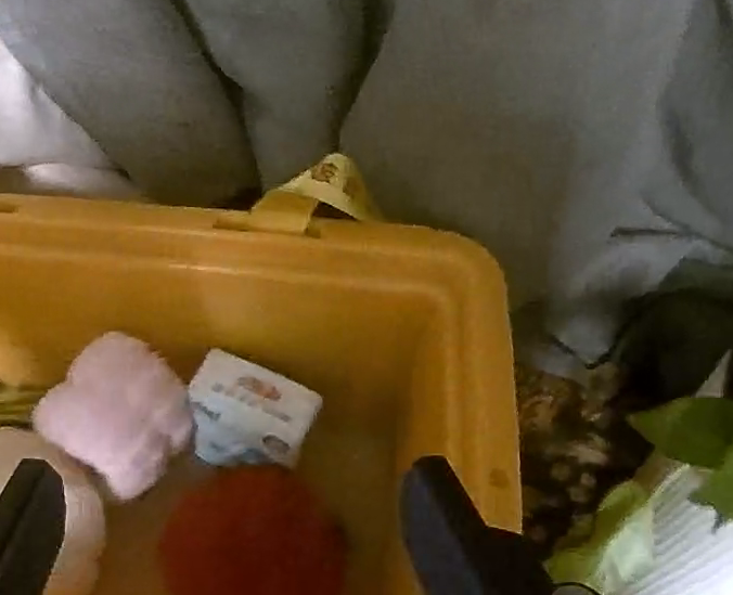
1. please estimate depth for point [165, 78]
23.9 centimeters
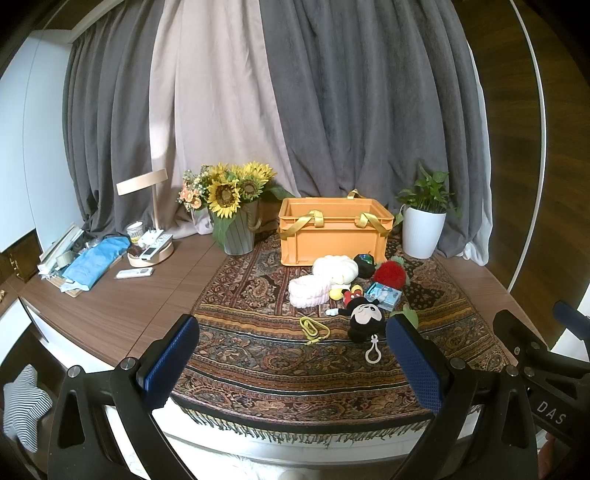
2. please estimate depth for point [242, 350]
36.7 centimeters
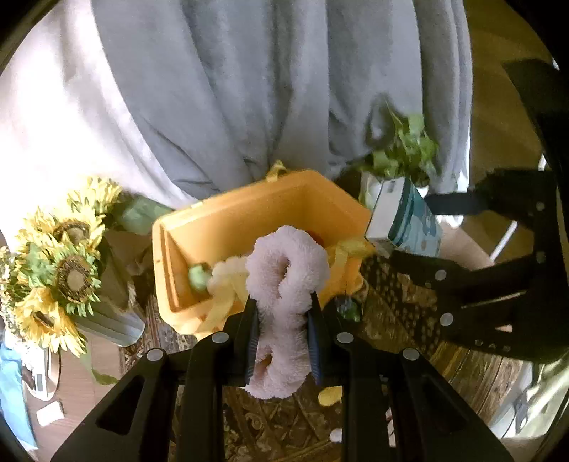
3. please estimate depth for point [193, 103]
23.7 centimeters
